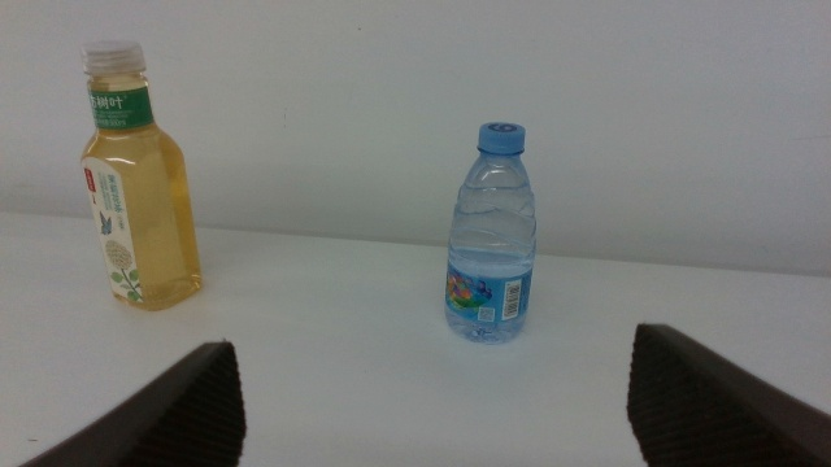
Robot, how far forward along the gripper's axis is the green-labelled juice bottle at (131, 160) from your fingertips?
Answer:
Approximately 325 millimetres
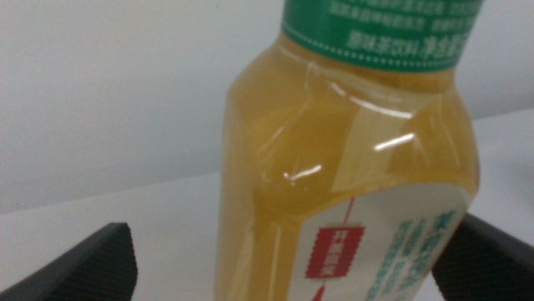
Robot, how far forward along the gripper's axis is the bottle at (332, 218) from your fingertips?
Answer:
Approximately 131 millimetres
